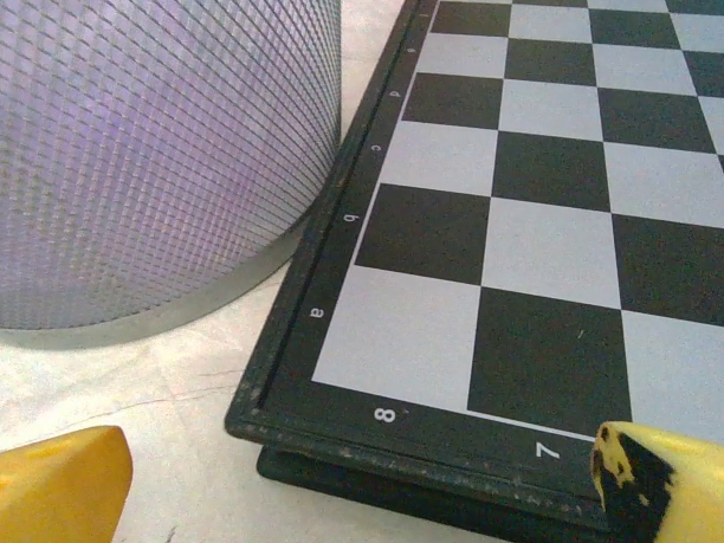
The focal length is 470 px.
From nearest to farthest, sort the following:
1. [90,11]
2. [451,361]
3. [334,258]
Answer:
[90,11] < [451,361] < [334,258]

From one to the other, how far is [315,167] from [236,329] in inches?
2.79

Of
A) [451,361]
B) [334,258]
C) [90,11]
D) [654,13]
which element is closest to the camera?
[90,11]

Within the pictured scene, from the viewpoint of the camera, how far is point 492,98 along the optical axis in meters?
0.20

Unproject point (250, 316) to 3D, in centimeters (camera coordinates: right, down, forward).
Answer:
(-4.5, 1.8, 18.5)

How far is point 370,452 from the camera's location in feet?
0.37

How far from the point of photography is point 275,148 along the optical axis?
0.504 feet

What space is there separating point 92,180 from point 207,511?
103mm

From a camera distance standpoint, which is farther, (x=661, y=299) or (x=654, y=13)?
(x=654, y=13)

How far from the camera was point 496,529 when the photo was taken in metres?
0.13

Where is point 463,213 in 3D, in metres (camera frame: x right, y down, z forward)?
(0.034, -0.020, 0.159)

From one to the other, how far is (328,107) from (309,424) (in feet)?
0.38

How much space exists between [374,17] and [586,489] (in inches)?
13.37

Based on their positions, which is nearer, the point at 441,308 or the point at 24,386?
the point at 441,308

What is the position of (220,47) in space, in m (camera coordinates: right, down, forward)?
(-0.036, -0.057, 0.117)

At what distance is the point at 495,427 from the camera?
114mm

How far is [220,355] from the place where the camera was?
0.17 meters

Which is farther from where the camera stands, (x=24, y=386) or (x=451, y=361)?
(x=24, y=386)

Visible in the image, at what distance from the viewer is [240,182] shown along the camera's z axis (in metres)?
0.15

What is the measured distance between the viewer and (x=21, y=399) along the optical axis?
0.17 meters

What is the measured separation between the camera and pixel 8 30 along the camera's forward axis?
0.09 m

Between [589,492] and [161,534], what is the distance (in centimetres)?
12.0

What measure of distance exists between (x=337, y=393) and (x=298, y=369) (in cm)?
1.3
